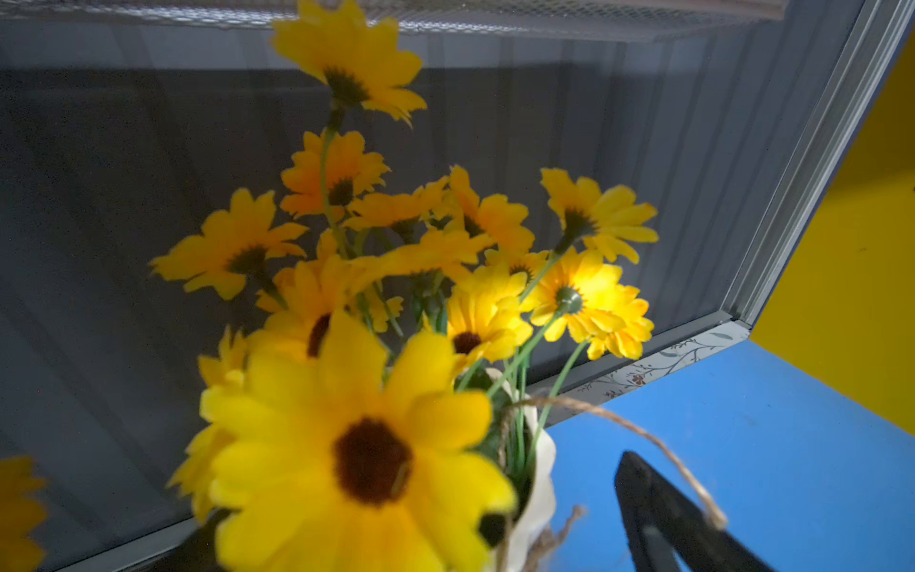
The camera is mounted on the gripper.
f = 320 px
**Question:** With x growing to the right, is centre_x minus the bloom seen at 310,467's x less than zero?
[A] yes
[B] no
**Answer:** [B] no

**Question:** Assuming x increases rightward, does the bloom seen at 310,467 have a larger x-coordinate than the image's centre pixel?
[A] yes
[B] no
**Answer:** [B] no

